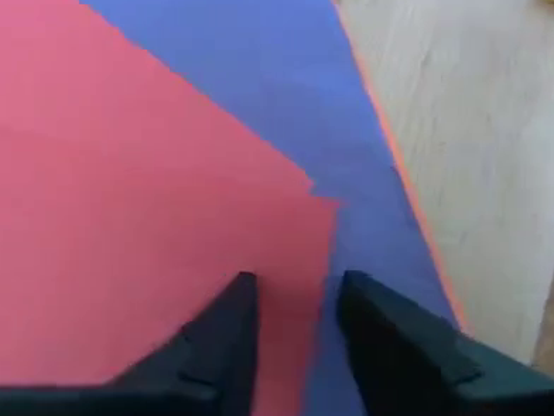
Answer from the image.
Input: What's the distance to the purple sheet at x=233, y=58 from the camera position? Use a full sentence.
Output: The distance between the lens and the purple sheet at x=233, y=58 is 11.0 centimeters.
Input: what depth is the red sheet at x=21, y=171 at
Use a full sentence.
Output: From the look of it, the red sheet at x=21, y=171 is 11.0 centimeters from the camera.
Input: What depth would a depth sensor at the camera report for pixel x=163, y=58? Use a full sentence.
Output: Looking through the camera, pixel x=163, y=58 is about 11.2 centimeters away.
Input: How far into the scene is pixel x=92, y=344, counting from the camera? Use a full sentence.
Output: In this image, the depth of pixel x=92, y=344 is roughly 10.6 centimeters.
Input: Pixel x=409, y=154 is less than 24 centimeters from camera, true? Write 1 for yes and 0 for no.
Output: 1
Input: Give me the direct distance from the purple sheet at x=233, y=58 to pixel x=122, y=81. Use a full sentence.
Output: The distance from the purple sheet at x=233, y=58 to pixel x=122, y=81 is 2.8 centimeters.
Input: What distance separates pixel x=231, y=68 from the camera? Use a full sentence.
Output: The range from the camera to pixel x=231, y=68 is 11.0 centimeters.
